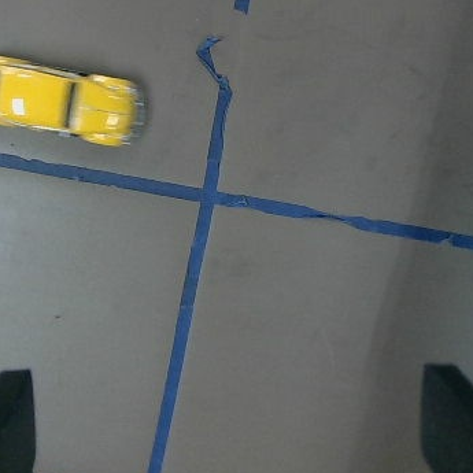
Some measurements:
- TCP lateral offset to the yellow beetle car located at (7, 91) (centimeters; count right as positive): -13
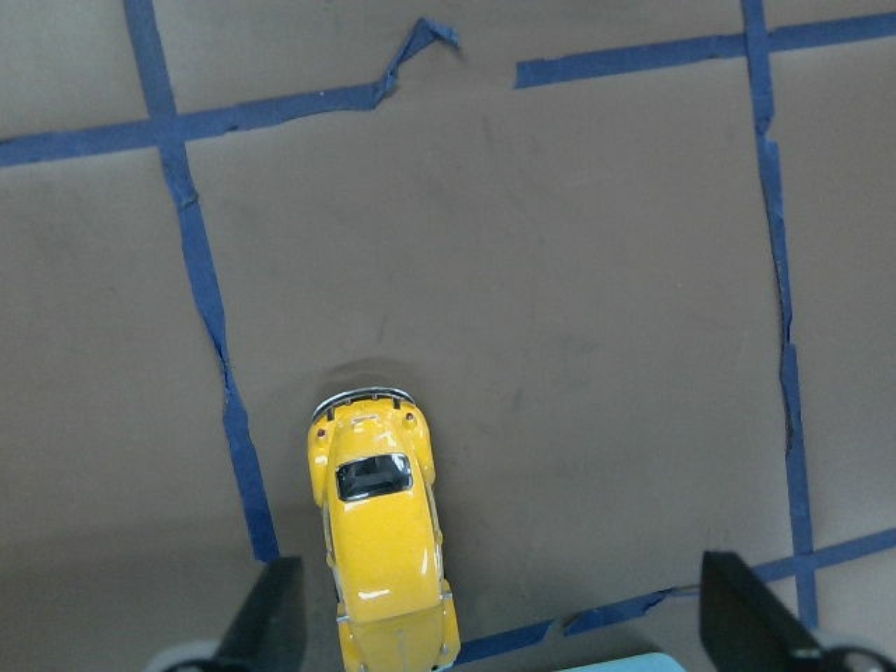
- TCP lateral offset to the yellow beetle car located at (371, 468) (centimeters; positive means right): -4
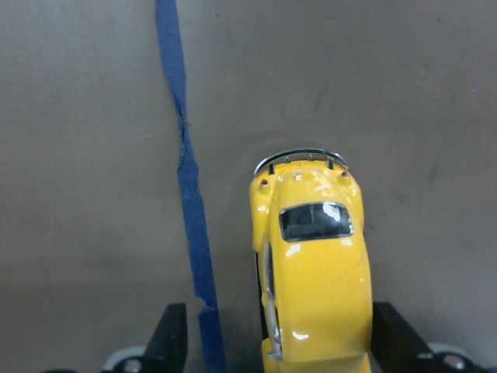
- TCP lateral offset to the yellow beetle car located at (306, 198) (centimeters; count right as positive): 1
